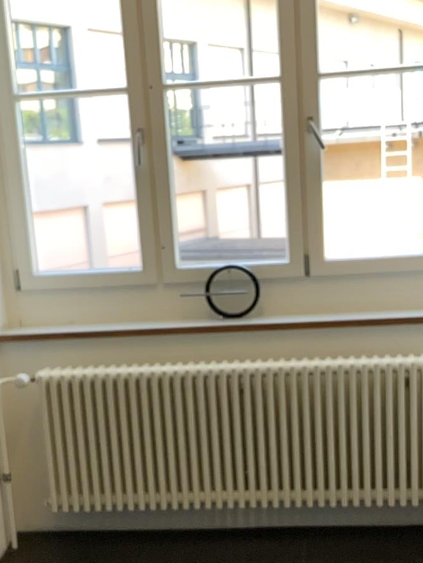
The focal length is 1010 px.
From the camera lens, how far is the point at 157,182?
165 inches

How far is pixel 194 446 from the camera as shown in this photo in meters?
4.02

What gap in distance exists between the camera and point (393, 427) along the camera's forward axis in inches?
157

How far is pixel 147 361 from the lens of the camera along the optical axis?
413cm

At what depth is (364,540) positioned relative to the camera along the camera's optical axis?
13.0 ft

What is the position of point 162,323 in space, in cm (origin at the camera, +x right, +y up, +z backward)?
(-20, -18, -415)

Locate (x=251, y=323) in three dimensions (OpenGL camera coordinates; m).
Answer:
(0.16, -0.17, -4.12)

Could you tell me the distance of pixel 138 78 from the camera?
4114mm

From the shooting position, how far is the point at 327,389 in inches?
155

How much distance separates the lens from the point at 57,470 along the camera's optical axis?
4105mm

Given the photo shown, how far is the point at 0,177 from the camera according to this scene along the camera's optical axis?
13.8ft

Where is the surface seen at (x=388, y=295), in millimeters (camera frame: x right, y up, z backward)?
(721, -59, -4130)
